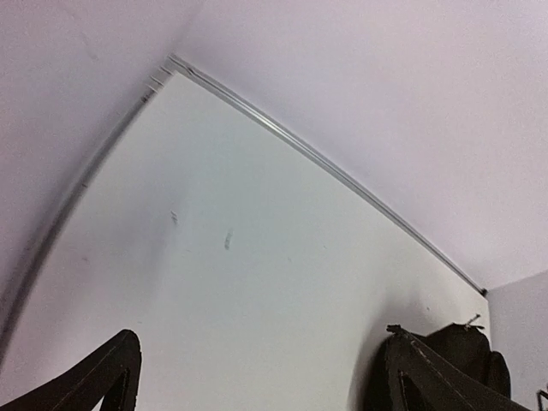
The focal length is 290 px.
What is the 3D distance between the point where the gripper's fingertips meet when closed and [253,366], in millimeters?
208

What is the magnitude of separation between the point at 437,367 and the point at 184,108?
363 mm

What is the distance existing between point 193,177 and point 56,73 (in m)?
0.200

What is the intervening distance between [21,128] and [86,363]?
13.4 cm

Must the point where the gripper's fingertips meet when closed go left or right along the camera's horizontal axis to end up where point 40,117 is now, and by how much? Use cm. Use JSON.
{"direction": "left", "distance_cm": 13.9}

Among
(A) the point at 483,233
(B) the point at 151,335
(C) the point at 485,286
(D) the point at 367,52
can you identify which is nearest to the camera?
(B) the point at 151,335

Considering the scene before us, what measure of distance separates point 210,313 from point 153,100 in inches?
10.02

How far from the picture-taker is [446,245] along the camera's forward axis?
25.12 inches

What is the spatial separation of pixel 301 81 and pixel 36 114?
35.1 centimetres

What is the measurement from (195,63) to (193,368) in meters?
0.402

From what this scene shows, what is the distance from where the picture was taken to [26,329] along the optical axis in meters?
0.163

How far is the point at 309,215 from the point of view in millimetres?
399

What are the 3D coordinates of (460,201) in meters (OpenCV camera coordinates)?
(0.401, 0.003, 0.513)

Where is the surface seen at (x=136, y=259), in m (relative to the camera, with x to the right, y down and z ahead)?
(-0.119, 0.054, 0.246)

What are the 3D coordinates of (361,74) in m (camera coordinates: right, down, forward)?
(0.134, -0.176, 0.370)

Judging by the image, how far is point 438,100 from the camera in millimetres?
366

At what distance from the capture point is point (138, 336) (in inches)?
8.56

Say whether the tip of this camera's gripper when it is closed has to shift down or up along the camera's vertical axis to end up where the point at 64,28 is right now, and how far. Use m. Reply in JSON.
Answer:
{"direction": "up", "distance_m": 0.141}

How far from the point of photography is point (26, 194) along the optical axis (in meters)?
0.159

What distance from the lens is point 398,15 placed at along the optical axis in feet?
0.951

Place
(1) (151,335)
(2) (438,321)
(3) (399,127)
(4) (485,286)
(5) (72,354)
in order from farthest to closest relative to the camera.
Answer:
(4) (485,286) → (2) (438,321) → (3) (399,127) → (1) (151,335) → (5) (72,354)

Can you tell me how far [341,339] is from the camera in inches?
13.47

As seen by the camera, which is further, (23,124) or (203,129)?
(203,129)

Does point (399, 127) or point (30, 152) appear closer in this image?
point (30, 152)

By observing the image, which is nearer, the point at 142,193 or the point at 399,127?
the point at 142,193

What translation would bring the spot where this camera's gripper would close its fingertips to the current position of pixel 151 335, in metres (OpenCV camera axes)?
(-0.102, 0.067, 0.131)

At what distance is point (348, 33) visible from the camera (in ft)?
1.074
